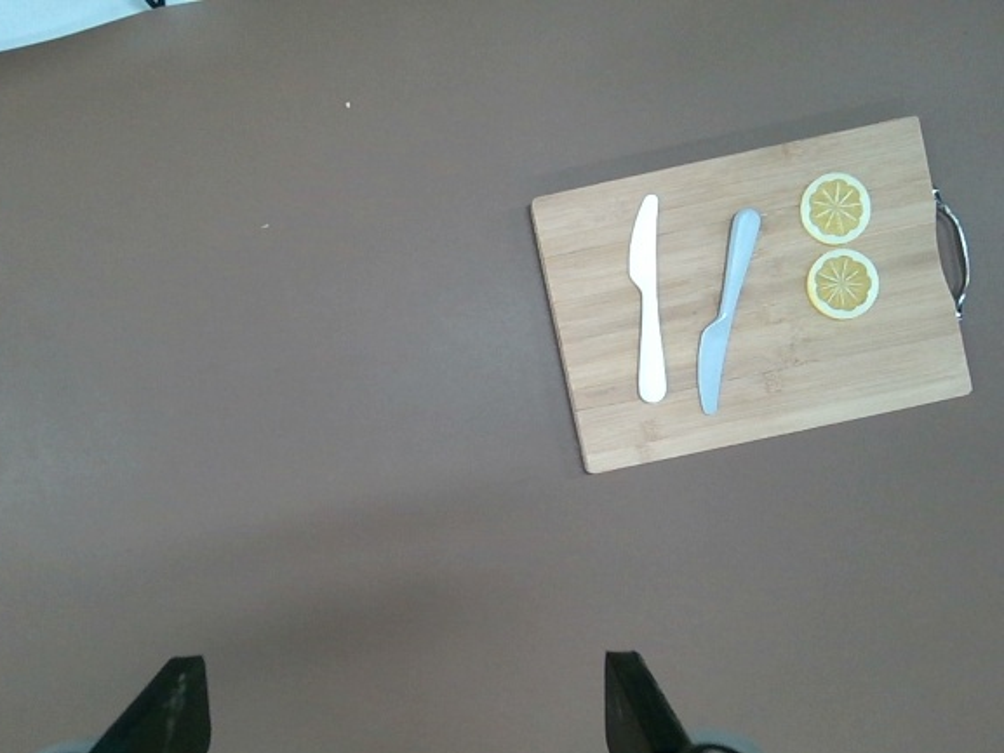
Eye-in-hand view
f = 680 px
Operator: How wide is the board from the gripper's point of view (meters)? Format: JSON
Robot: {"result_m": 0.330}
Operator: Depth reading at the board (meters)? Format: JSON
Robot: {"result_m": 0.565}
